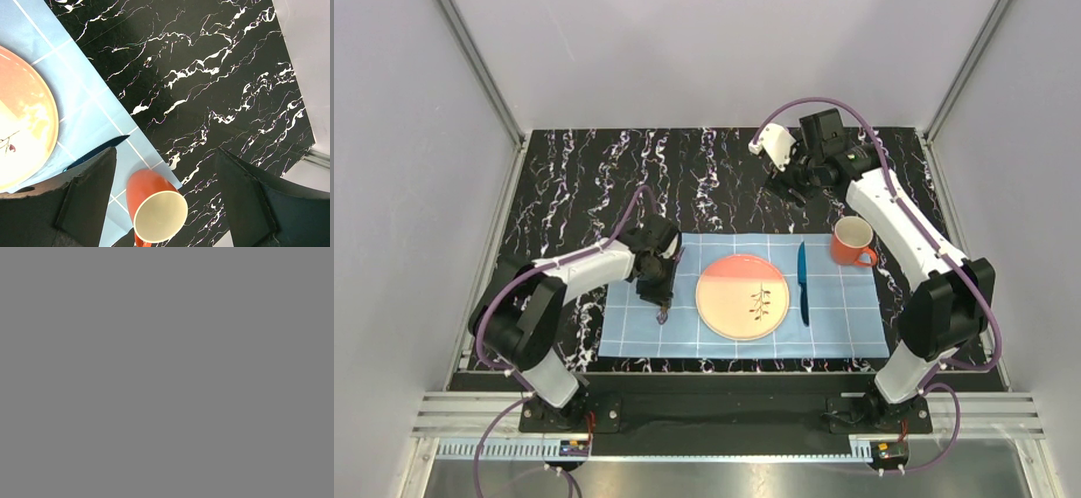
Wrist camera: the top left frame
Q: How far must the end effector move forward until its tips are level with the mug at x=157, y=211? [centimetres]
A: 2.4 centimetres
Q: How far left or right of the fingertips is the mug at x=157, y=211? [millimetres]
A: 14 millimetres left
